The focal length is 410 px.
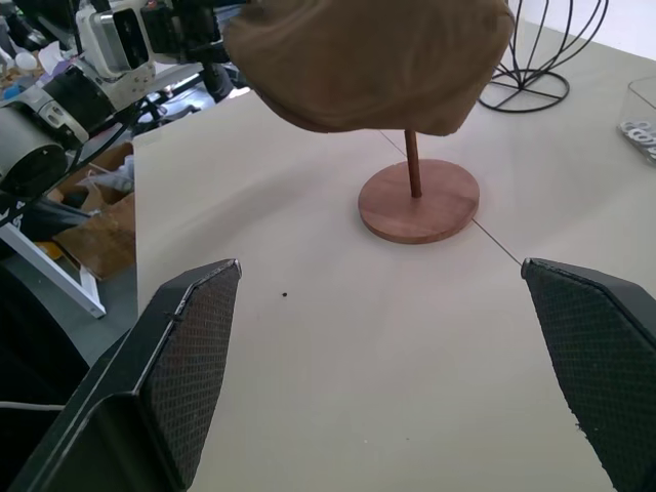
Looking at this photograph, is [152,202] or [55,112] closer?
[55,112]

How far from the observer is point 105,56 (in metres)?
0.349

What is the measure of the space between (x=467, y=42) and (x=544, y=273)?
0.246 meters

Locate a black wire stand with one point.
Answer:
(540, 51)

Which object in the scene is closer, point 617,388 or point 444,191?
point 617,388

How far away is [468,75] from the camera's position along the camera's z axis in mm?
296

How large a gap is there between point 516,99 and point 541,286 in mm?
598

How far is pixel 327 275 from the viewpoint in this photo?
44.3 cm

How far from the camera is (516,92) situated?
60.9 centimetres

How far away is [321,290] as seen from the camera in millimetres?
429

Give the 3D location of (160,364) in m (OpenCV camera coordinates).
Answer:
(-0.025, 0.018, 0.061)

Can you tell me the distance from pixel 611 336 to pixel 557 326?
0.019 metres

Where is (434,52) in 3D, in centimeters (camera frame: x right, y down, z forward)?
(7.9, -13.7, 28.5)

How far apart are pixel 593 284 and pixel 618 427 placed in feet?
0.083

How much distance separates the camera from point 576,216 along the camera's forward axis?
1.370 ft

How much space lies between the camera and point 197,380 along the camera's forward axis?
7.3 centimetres

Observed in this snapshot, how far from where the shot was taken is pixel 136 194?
65.6 cm

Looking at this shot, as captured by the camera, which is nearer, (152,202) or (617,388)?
(617,388)
